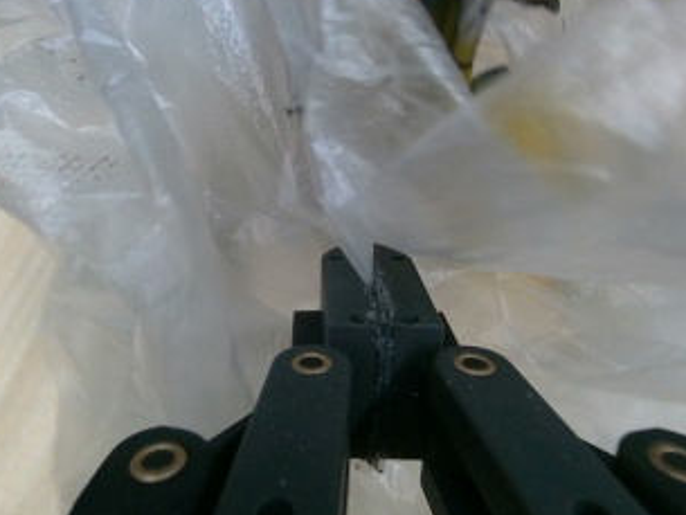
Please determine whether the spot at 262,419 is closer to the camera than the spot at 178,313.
Yes.

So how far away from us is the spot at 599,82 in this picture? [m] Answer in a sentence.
Relative to the camera, the spot at 599,82 sits at a depth of 0.173 m.

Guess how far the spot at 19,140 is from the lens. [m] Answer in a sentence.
The estimated depth of the spot at 19,140 from the camera is 0.171 m.

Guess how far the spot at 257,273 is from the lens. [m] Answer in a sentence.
Looking through the camera, the spot at 257,273 is about 0.164 m away.

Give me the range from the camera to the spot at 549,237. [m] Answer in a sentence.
Judging by eye, the spot at 549,237 is 0.162 m from the camera.

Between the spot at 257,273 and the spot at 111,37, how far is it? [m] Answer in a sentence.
The spot at 111,37 and the spot at 257,273 sit about 0.102 m from each other.

